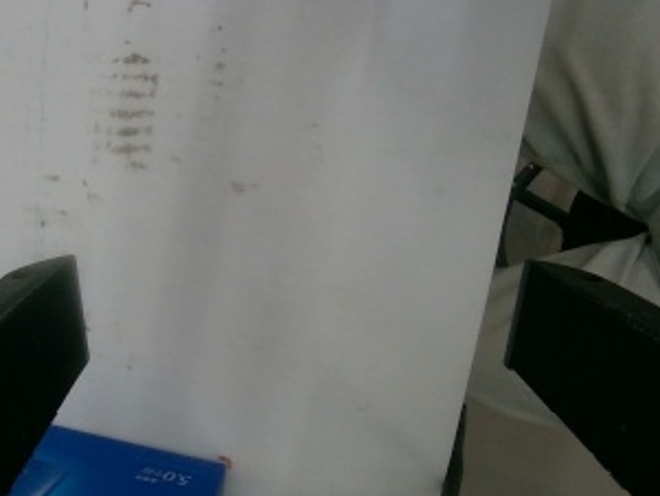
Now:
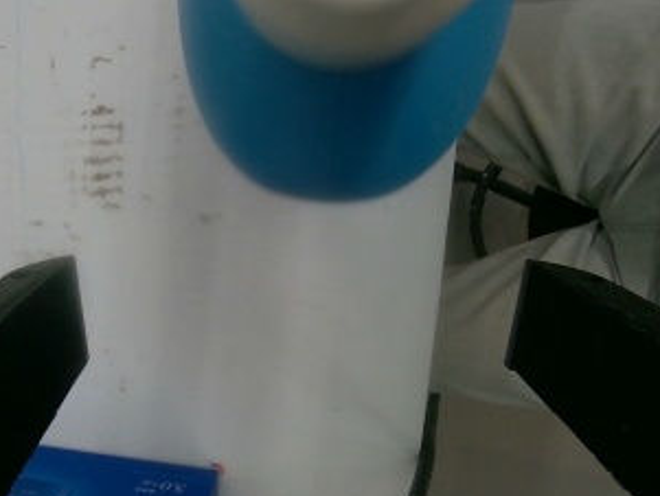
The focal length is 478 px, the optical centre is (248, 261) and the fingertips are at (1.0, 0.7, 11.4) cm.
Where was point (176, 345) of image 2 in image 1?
[192, 325]
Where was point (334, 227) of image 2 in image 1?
[377, 205]
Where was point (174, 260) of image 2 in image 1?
[199, 230]
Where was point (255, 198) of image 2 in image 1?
[294, 166]
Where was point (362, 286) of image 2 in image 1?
[403, 276]
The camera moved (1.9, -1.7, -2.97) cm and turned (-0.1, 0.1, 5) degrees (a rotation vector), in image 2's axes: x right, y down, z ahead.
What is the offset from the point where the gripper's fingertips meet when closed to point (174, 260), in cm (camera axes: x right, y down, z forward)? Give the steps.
Same point in image 1: (199, 230)
Lens distortion: small
Without the rotation = (199, 230) rotated by (0.1, -0.1, -5) degrees = (196, 234)
Shift in y = 234 - 260 = -26 px
Pixels from centre = 234 - 261 = -27 px
Depth = (focal length × move down - pixels from centre × move ahead) / shift = (478 × (-1.7) - (-27) × (-2.97)) / (-26) = (-812.6 - 80.19) / (-26) = -892.79 / (-26) = 34.3 cm
Right of the camera = (x - centre x) × depth / focal length = (174 - 248) × 34.3 / 478 = -5.3 cm
Down from the camera = (y - centre y) × depth / focal length = (260 - 261) × 34.3 / 478 = -0.1 cm
Offset = (right, down, depth) - fingertips = (-5.3, -0.1, 34.3) - (1.0, 0.7, 11.4) = (-6.3, -0.8, 22.9) cm
If I closed now, would that point be between the fingertips? no
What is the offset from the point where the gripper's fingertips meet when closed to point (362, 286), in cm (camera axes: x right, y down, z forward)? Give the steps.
Same point in image 1: (403, 276)
Lens distortion: small
Without the rotation = (403, 276) rotated by (0.1, -0.1, -5) degrees = (403, 262)
Shift in x = 403 - 362 = 41 px
Pixels from centre = 403 - 248 = 155 px
Depth = (focal length × move right - pixels from centre × move ahead) / shift = (478 × 1.9 - 155 × (-2.97)) / 41 = (908.2 - (-460.35)) / 41 = 1368.55 / 41 = 33.4 cm
Right of the camera = (x - centre x) × depth / focal length = (362 - 248) × 33.4 / 478 = 8.0 cm
Down from the camera = (y - centre y) × depth / focal length = (286 - 261) × 33.4 / 478 = 1.7 cm
Offset = (right, down, depth) - fingertips = (8.0, 1.7, 33.4) - (1.0, 0.7, 11.4) = (7.0, 1.0, 22.0) cm
If I closed now, would that point be between the fingertips? no
